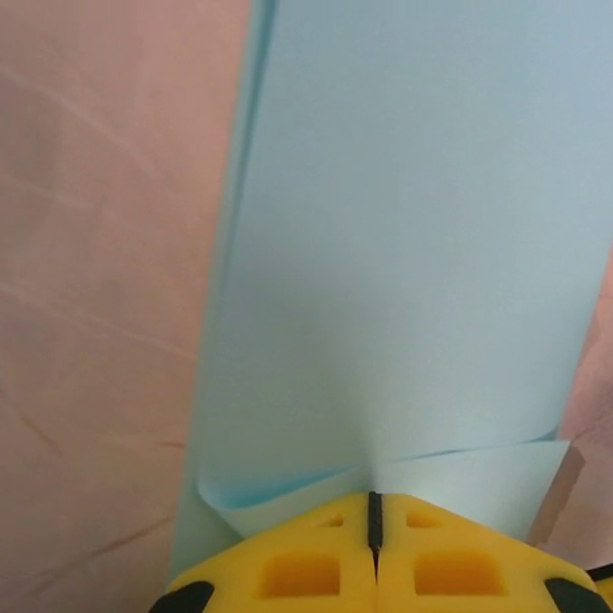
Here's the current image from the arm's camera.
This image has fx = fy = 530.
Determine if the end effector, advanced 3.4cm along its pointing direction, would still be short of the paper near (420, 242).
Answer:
no
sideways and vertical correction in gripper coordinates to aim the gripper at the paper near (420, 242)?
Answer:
0.7cm right, 4.7cm up
